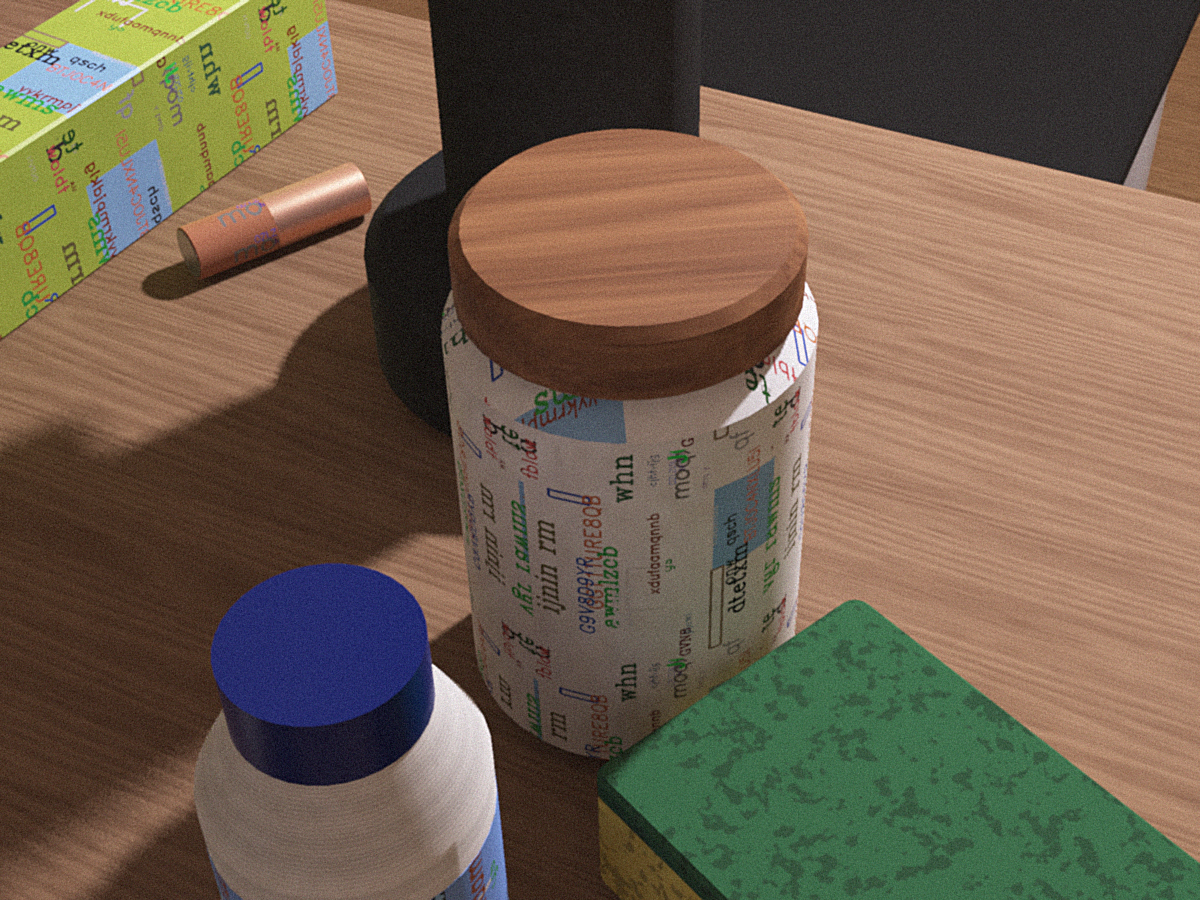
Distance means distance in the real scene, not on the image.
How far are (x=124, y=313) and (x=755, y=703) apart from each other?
21.7 cm

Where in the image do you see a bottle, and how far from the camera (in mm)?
(343, 751), 242 mm

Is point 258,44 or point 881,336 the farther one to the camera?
point 258,44

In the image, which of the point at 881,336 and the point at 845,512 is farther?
the point at 881,336

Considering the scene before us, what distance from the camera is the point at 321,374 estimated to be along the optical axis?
0.432 meters

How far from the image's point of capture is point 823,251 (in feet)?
1.520

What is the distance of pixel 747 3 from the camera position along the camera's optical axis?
138.4 cm

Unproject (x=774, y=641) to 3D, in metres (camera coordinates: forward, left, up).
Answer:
(0.334, -0.033, -0.036)

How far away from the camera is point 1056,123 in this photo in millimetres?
1248

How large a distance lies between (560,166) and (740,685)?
0.096m

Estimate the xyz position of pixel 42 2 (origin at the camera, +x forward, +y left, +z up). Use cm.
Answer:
(57.2, 17.8, 14.3)

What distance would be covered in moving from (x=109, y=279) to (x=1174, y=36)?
1.066 metres

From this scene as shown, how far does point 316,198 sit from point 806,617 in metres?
0.181

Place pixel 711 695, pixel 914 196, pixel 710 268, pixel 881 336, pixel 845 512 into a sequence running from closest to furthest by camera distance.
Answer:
pixel 710 268, pixel 711 695, pixel 845 512, pixel 881 336, pixel 914 196

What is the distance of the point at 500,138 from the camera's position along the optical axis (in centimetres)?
37.1

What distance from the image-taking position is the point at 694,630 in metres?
0.314

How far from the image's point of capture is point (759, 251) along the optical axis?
0.933 feet

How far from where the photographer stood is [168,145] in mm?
471
